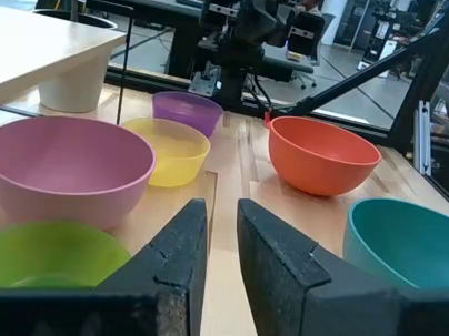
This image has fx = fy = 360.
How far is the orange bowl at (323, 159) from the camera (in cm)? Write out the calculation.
True span: about 12.6 cm
Opposite edges: (269, 138), (366, 177)
Span in pixels = sqrt((366 - 269)^2 + (177 - 138)^2) = 105 px
Depth = focal length * true span / span in pixels = 360 * 12.6 / 105 = 43.2 cm
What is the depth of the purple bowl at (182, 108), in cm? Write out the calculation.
True span: about 12.0 cm
Opposite edges: (152, 97), (218, 121)
Span in pixels = sqrt((218 - 152)^2 + (121 - 97)^2) = 70 px
Depth = focal length * true span / span in pixels = 360 * 12.0 / 70 = 61.7 cm
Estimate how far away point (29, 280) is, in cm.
26.5
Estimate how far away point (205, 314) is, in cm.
27.7
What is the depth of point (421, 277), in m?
0.342
